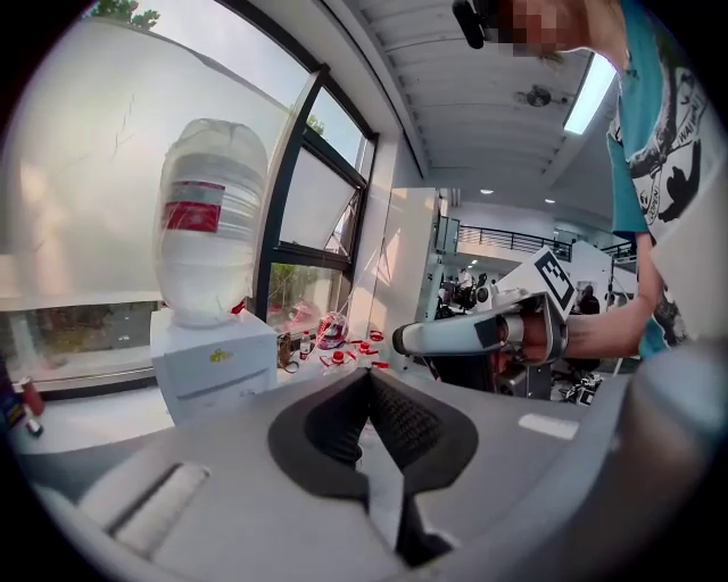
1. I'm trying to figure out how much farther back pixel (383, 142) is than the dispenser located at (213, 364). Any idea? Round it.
1.2 m
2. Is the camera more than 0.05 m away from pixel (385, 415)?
yes
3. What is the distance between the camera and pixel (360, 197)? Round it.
1.6 m
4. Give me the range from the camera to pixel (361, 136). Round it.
1.5 m
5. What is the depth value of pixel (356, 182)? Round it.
1.4 m
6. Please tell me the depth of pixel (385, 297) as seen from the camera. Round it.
1.5 m
